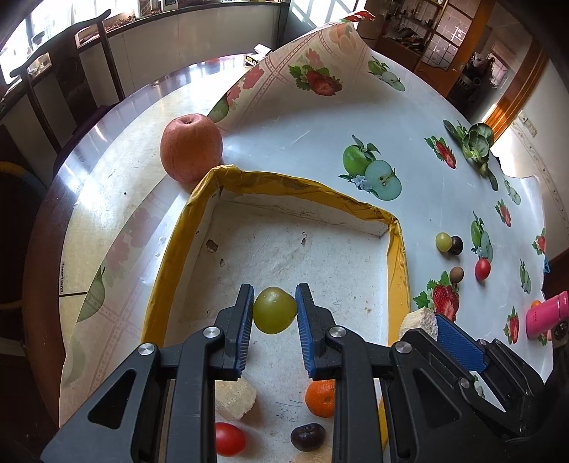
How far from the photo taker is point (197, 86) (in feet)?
1.234

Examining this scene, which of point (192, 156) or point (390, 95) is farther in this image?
point (390, 95)

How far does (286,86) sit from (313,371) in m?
0.341

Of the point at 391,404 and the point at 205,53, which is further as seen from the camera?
the point at 205,53

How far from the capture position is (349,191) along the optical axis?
248mm

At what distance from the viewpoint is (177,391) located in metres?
0.048

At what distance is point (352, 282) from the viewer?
197mm

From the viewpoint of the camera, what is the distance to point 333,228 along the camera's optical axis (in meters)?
0.218

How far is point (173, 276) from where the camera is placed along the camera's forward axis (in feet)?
0.469

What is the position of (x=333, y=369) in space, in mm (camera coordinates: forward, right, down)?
(64, 21, 47)

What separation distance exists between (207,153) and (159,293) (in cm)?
13.9

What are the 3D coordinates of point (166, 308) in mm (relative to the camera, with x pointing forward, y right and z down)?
(137, -77, 54)

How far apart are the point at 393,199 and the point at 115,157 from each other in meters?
0.416

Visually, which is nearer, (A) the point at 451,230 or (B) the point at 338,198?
(B) the point at 338,198

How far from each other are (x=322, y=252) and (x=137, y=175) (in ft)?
0.867

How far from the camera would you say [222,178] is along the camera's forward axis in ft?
0.590

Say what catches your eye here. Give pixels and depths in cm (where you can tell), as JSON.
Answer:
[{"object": "pink container", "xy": [547, 313]}, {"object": "fruit-print tablecloth", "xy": [320, 75], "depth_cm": 28.9}, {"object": "dark plum", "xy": [307, 436]}, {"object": "pale slice", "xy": [236, 399], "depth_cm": 11.6}, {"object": "green grape", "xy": [274, 310], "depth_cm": 11.0}, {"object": "large apple", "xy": [190, 147], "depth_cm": 18.6}]

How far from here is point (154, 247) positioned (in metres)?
0.192
